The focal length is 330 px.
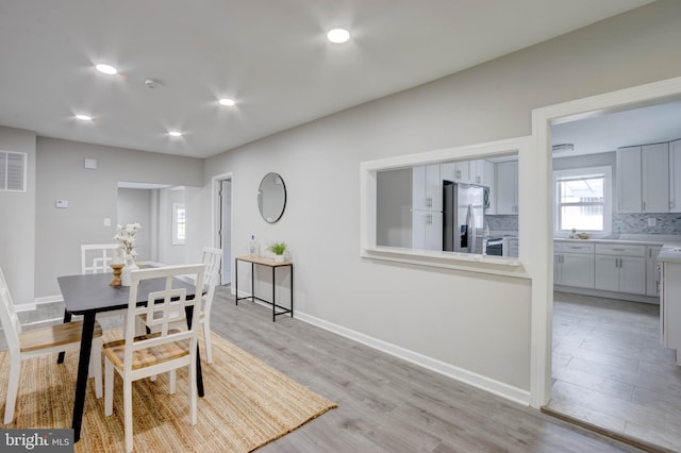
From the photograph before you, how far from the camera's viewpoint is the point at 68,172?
4988 millimetres

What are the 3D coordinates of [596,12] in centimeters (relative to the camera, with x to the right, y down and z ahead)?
(145, -121, 186)

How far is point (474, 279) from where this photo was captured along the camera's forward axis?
2.55 metres

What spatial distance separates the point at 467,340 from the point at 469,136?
1594 millimetres

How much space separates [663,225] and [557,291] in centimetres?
181

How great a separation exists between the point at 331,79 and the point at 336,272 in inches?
78.6

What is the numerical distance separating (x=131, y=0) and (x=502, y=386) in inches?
133

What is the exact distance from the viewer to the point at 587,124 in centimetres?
403

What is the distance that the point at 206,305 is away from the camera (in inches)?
110

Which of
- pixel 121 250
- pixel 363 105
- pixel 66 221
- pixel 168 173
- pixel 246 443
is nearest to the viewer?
pixel 246 443

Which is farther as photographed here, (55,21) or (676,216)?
(676,216)

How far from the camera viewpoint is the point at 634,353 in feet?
10.1

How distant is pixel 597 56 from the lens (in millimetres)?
1972

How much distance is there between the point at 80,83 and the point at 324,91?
2.12 metres

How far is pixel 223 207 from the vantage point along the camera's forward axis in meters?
6.14

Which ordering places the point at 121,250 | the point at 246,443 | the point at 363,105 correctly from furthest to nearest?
1. the point at 363,105
2. the point at 121,250
3. the point at 246,443

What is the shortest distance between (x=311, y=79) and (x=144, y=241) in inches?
341

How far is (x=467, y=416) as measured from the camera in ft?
6.98

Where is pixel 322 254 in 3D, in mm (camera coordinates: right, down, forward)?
(-207, 332, 3873)

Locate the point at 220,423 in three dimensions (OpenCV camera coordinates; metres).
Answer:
(-0.74, 1.22, 2.04)

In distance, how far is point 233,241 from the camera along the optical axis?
5.52m

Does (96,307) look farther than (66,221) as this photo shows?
No

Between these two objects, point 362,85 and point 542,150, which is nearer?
point 542,150
